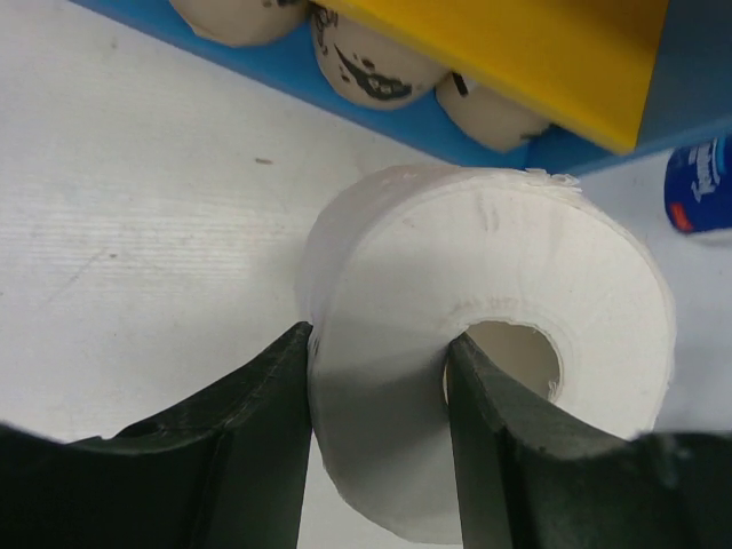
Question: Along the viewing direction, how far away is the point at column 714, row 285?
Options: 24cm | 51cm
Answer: 51cm

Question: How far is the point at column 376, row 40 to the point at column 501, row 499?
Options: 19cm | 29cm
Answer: 29cm

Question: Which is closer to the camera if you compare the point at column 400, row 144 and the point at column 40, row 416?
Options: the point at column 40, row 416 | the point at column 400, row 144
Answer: the point at column 40, row 416

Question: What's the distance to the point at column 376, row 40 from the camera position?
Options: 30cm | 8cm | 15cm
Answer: 30cm

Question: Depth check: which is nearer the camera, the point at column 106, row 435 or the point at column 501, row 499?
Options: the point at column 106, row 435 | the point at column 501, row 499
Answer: the point at column 501, row 499

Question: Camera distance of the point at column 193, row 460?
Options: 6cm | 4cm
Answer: 6cm

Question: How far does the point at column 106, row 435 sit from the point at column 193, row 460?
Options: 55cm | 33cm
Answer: 33cm

